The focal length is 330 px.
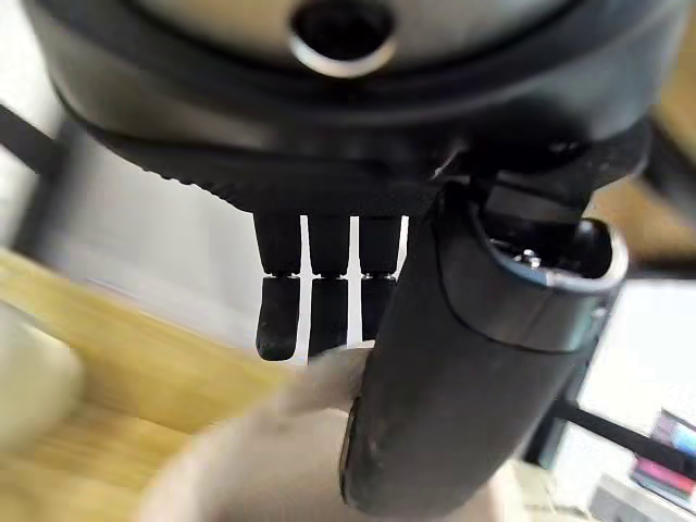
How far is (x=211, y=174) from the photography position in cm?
6.3

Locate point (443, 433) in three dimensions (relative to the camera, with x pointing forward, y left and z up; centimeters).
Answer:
(7.3, -1.8, -3.5)

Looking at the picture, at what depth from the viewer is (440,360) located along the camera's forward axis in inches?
2.54

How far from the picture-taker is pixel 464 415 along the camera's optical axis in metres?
0.070

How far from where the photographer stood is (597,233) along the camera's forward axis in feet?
0.193

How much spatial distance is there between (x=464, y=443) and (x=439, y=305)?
0.118 feet

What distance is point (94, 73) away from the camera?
4.6cm

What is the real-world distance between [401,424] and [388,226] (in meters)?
0.082

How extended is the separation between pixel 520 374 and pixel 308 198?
0.061 metres

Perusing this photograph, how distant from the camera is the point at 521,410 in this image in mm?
69

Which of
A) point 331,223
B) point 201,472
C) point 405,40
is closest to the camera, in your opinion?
point 405,40

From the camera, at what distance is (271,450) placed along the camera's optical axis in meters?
0.095

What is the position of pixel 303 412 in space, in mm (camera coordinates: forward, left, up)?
(94, 17, -39)

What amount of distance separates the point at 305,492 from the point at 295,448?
1.3 cm

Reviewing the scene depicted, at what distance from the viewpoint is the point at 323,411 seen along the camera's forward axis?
9.4cm

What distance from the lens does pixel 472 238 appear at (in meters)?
0.055

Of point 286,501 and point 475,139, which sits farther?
point 286,501

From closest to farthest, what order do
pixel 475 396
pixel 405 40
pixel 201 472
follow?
pixel 405 40 < pixel 475 396 < pixel 201 472

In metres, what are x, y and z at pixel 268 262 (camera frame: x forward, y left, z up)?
(0.147, 0.042, 0.005)

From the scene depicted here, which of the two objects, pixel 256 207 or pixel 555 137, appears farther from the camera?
pixel 256 207

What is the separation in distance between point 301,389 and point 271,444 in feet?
0.062

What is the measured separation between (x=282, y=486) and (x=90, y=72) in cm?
10.4

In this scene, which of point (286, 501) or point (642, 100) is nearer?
point (642, 100)
